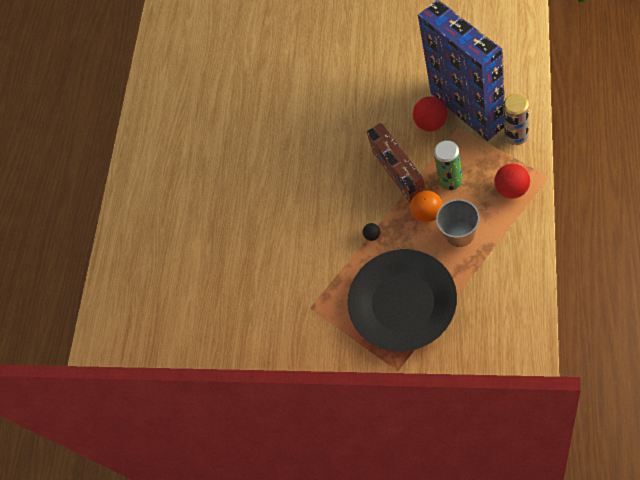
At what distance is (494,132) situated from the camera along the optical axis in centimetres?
201.4

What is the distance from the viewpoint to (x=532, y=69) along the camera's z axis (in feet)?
6.830

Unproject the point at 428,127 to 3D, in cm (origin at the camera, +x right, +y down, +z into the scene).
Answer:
(24.8, -25.7, 202.3)

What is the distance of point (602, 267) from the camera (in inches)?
102.89

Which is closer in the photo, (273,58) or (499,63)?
(499,63)

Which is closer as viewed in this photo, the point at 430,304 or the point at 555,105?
the point at 430,304

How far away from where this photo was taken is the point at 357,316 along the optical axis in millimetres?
1885

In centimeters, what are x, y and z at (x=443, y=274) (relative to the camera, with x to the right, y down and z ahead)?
(26.3, 7.3, 188.4)

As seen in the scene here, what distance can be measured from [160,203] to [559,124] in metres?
1.386

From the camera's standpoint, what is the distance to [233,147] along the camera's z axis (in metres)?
2.163

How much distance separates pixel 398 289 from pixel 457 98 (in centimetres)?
45.6

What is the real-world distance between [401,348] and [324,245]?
1.022ft

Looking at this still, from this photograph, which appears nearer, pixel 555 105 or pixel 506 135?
pixel 506 135

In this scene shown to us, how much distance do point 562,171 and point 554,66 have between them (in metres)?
0.401

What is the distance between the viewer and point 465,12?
2193 millimetres

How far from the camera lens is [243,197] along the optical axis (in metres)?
2.094

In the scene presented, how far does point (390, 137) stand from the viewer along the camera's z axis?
197.2cm
